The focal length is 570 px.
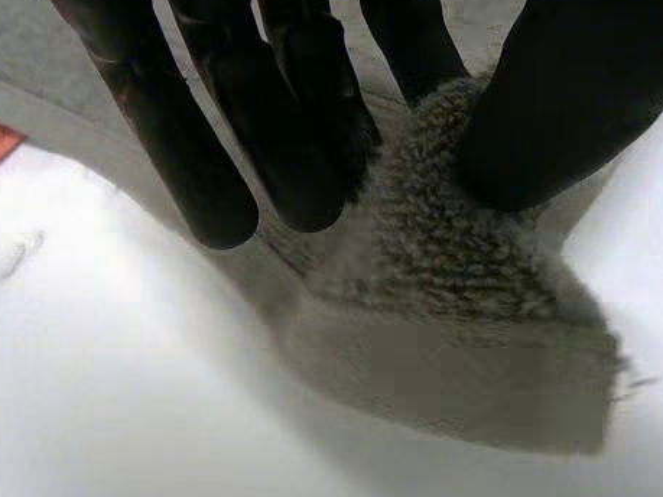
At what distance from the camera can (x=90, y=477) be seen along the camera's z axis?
19.3cm

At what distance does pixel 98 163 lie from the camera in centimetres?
24.6

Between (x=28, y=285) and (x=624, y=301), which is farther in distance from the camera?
(x=28, y=285)

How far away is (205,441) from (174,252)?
7.1cm

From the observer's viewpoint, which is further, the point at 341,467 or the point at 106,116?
the point at 106,116

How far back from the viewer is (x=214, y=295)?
21.0cm

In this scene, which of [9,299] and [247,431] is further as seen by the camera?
[9,299]

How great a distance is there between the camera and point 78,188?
0.802ft

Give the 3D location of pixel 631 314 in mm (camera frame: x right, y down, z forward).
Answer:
(96, 21, 174)

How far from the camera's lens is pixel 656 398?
0.165m

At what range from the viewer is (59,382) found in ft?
0.683

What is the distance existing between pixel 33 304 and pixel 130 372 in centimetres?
5.2

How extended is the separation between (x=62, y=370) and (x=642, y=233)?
0.679 feet

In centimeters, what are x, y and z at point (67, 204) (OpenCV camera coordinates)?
(-11.0, -1.9, 24.3)

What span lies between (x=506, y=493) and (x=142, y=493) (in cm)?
11.5

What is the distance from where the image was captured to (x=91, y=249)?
22.8 cm

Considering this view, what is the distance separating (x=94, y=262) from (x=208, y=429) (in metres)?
0.082

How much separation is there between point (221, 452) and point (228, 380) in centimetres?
2.3

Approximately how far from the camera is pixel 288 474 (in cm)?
18.1

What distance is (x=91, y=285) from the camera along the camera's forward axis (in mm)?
222

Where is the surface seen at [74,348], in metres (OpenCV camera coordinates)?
(-0.093, 0.036, 0.212)
